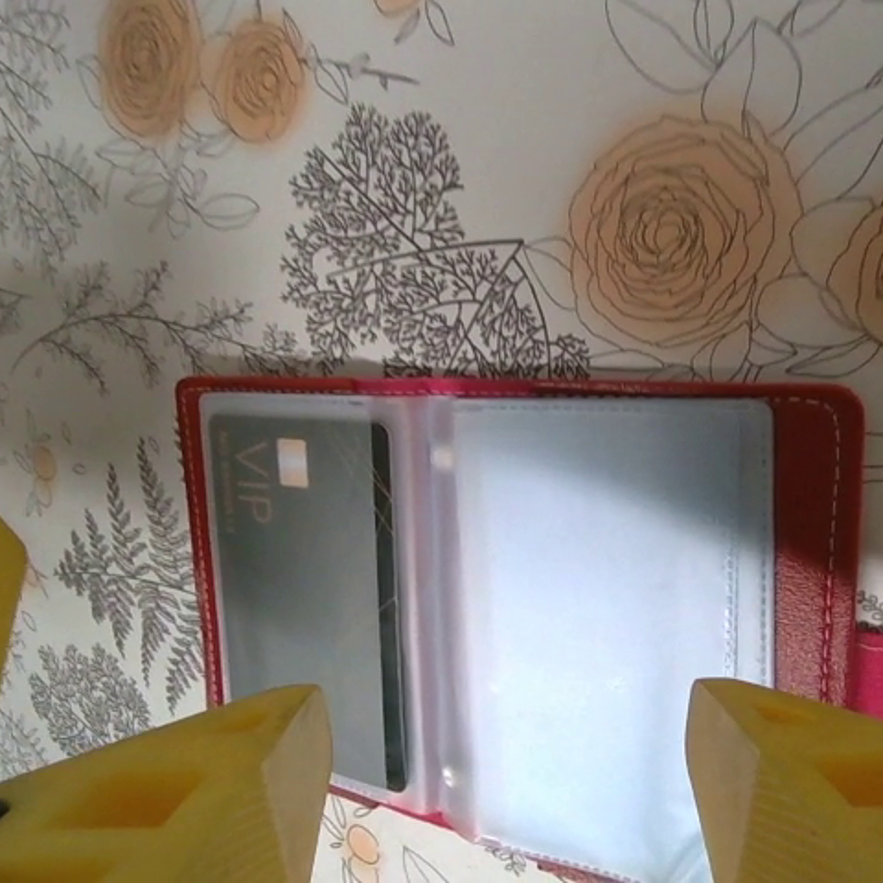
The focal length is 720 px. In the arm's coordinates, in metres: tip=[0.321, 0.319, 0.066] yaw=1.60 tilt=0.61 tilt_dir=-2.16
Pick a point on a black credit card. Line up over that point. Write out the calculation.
Black credit card: at (304, 532)
Spot straight below the gripper: (637, 601)
Offset right in the image ≈ -0.083 m
Offset up in the image ≈ 0.006 m
Image right, in the arm's axes = (cos(yaw), sin(yaw)) = (cos(1.60), sin(1.60)) = (-0.029, 1.000)
Image up, in the arm's axes = (-sin(yaw), cos(yaw)) = (-1.000, -0.029)
Move = offset right × image right + offset up × image up = -0.083 × (-0.029, 1.000) + 0.006 × (-1.000, -0.029) = (-0.004, -0.083) m
New position = tip + move = (0.321, 0.319) + (-0.004, -0.083) = (0.317, 0.236) m
Distance to move = √((-0.004)² + (-0.083)²) = 0.083 m
Lined up before the move (within 0.02 m)? 0.083 ≥ 0.02, so no
